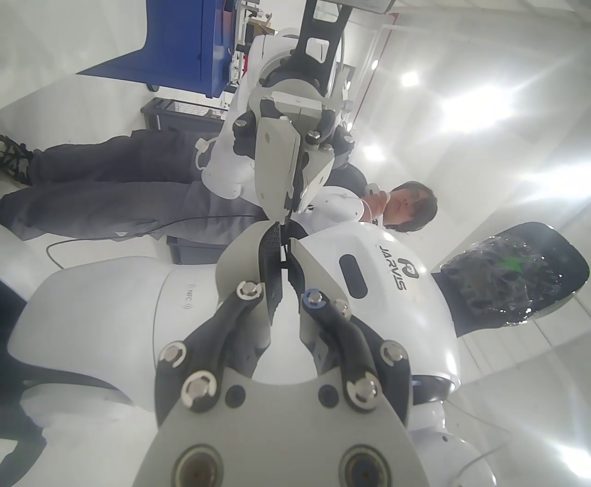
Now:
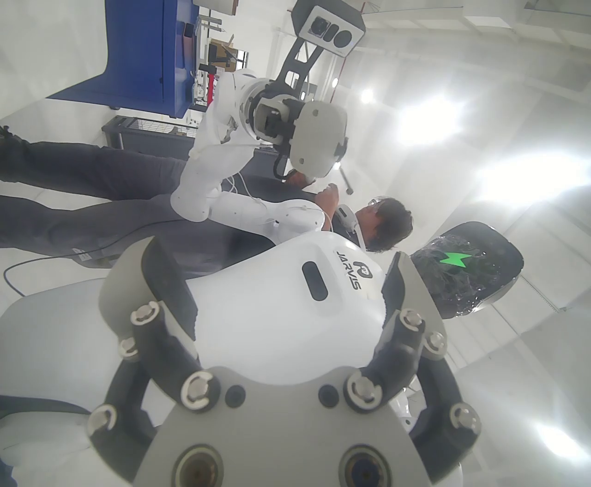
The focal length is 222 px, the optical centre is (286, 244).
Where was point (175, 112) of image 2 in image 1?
[212, 92]
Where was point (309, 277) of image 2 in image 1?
[346, 271]
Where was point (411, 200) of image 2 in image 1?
[450, 194]
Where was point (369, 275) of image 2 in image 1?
[415, 274]
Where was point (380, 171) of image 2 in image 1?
[418, 161]
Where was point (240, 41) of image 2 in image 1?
[277, 21]
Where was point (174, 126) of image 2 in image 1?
[209, 109]
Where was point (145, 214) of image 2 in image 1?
[179, 195]
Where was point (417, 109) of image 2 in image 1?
[464, 95]
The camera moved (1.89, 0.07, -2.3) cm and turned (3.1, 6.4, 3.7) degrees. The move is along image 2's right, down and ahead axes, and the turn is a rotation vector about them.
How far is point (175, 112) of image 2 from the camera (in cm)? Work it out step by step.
Match in image 1: (212, 92)
Lens distortion: small
Without the rotation = (212, 92) rotated by (-3.1, -6.4, -3.7) degrees = (177, 108)
Shift in y = 108 - 112 = -4 px, too small to triangulate
Estimated depth ≈ 63.1 cm
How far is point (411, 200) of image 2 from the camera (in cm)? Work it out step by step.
Match in image 1: (450, 194)
Lens distortion: small
Without the rotation = (450, 194) rotated by (-3.1, -6.4, -3.7) degrees = (410, 201)
Shift in x = 410 - 411 = -1 px, too small to triangulate
Estimated depth ≈ 473.8 cm
